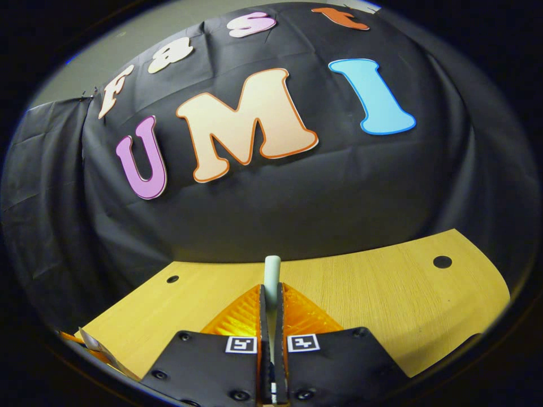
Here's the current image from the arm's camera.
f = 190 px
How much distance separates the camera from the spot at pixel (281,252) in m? About 0.525 m from the camera.
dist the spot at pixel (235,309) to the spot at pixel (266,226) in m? They're about 0.412 m apart.
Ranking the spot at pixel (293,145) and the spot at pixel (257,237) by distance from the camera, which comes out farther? That would be the spot at pixel (257,237).
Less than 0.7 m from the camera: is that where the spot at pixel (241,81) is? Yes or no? yes
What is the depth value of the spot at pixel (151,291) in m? It's 0.471 m away.
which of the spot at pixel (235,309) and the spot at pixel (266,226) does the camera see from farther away Looks like the spot at pixel (266,226).
